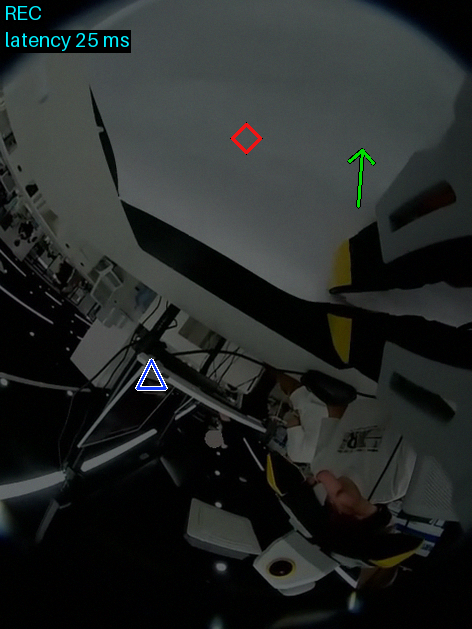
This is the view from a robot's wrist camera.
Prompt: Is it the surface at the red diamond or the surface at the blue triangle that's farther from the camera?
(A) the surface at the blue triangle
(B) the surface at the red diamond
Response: A

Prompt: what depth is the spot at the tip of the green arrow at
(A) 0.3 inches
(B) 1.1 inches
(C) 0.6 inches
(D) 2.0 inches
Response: D

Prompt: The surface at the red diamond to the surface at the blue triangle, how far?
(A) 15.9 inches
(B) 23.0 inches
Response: A

